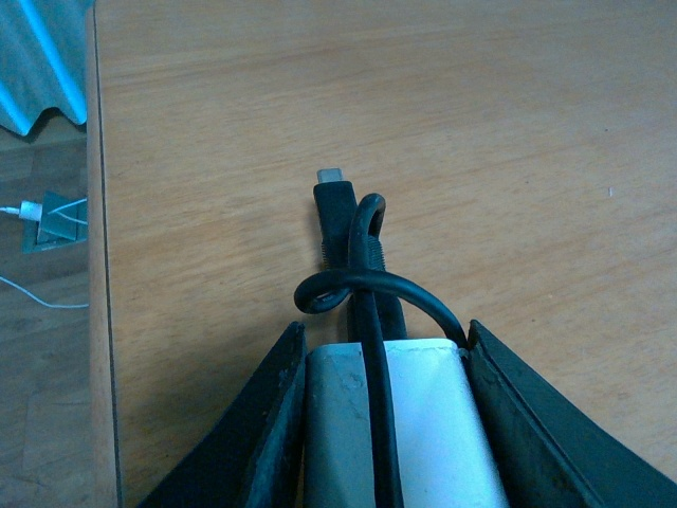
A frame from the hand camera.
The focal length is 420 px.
[request] I wonder if the spot at pixel (617,402) is further away from the camera than the charger at pixel (444,435). Answer yes or no.
[reply] yes
[request] I wonder if the spot at pixel (35,48) is further away from the camera than the spot at pixel (236,179). Answer yes or no.
[reply] yes
[request] I wonder if the spot at pixel (246,274) is further away from the camera than the spot at pixel (563,61). Answer yes or no.
[reply] no
[request] I wonder if the spot at pixel (461,482) is further away from the camera than the spot at pixel (545,331). Answer yes or no.
[reply] no
